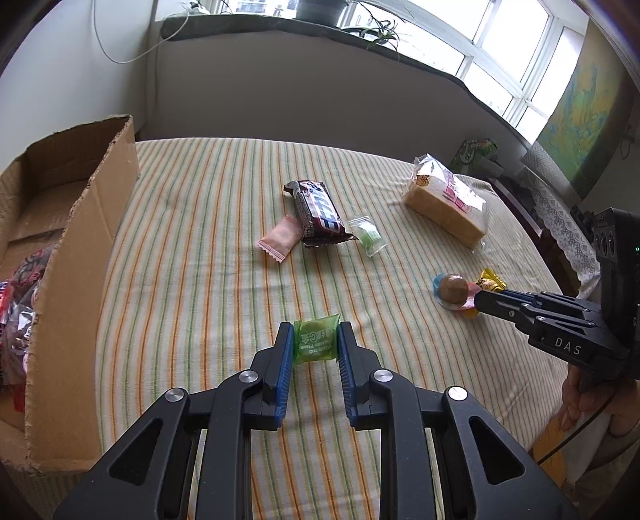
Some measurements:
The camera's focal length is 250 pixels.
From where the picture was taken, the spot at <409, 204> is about 25.4 centimetres away.
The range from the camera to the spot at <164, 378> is 10.0 centimetres.
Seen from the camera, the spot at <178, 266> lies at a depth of 14.3 centimetres.
